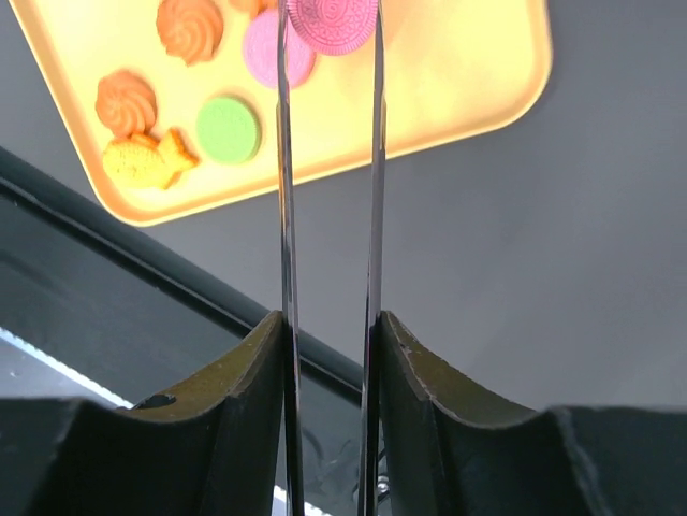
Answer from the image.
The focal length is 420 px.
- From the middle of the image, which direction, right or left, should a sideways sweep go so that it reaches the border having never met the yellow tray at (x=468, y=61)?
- Left.
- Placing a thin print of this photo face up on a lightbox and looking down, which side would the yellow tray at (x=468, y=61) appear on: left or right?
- Right.
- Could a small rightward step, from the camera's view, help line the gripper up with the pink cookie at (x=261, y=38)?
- No.
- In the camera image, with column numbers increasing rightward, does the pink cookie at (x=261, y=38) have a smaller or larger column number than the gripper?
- Smaller.
